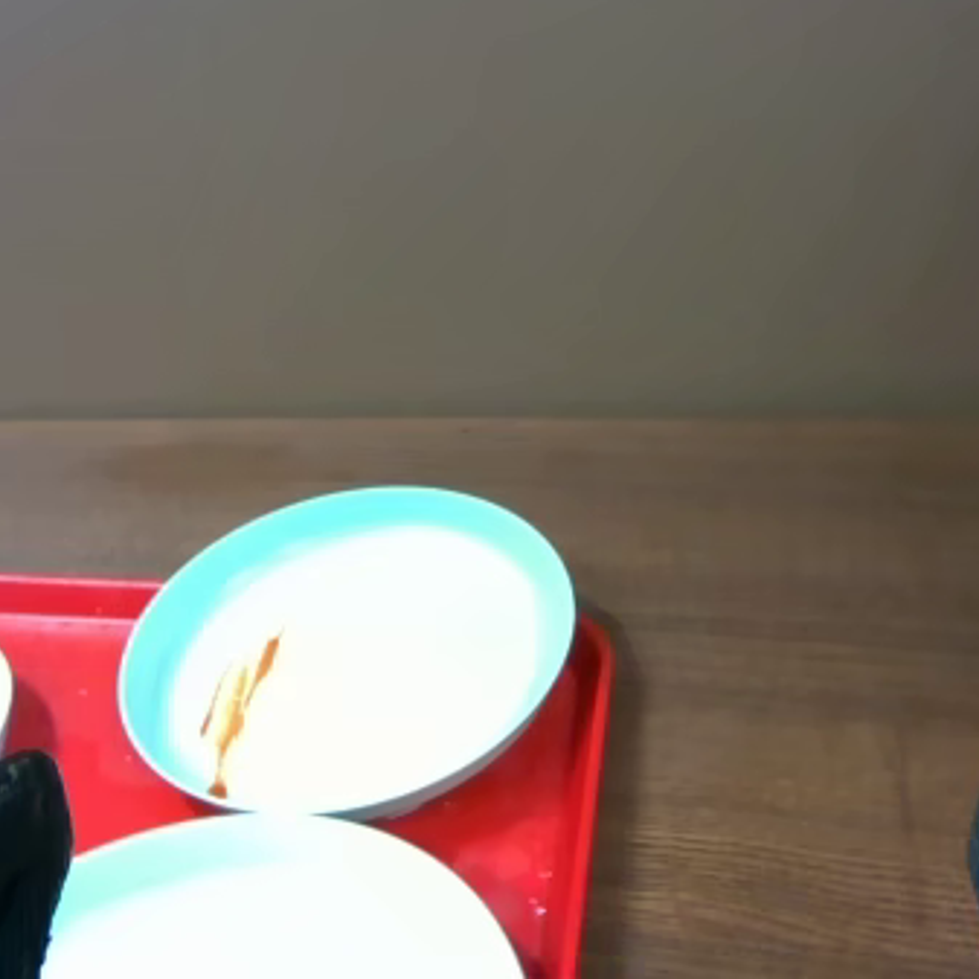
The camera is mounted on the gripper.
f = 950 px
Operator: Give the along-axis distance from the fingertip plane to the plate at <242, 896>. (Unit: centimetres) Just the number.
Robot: 13.5
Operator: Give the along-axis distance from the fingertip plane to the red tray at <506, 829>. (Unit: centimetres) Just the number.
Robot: 16.5
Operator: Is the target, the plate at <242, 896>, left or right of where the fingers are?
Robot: left
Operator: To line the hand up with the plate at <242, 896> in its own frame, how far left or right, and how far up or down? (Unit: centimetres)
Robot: left by 8.7; down by 17.5
